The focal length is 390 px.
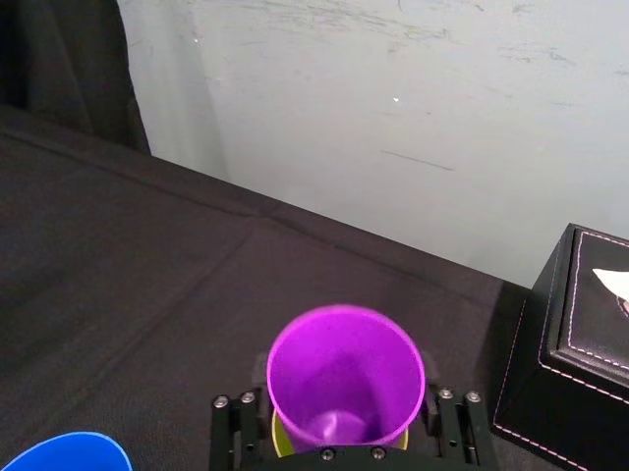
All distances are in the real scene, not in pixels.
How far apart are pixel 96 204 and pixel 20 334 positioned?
0.177 meters

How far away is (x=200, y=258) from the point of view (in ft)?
1.242

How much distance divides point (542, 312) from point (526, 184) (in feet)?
1.238

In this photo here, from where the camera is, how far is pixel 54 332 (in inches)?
12.27

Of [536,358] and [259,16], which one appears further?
[259,16]

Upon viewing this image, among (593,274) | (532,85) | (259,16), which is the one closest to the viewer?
(593,274)

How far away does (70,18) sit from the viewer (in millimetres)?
653

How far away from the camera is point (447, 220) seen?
25.93 inches

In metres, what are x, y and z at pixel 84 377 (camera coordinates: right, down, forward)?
(-0.173, 0.100, 0.283)

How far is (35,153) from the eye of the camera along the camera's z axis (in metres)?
0.526

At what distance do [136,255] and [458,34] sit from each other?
469mm

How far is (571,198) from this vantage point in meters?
0.536

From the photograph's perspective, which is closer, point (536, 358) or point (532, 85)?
point (536, 358)

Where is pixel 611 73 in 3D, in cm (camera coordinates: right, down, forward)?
(33.3, -19.2, 43.6)

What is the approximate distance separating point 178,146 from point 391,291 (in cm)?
74.7

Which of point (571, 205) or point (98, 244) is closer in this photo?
point (98, 244)

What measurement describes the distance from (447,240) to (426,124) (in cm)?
21.4

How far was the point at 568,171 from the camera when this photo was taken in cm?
51.7

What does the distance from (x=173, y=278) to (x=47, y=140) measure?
372 millimetres

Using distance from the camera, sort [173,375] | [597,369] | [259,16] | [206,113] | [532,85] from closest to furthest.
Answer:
1. [597,369]
2. [173,375]
3. [532,85]
4. [259,16]
5. [206,113]

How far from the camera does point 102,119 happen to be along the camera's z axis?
29.42 inches

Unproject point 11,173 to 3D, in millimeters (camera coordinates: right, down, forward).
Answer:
(-391, -87, 488)

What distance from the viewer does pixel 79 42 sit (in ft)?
2.209
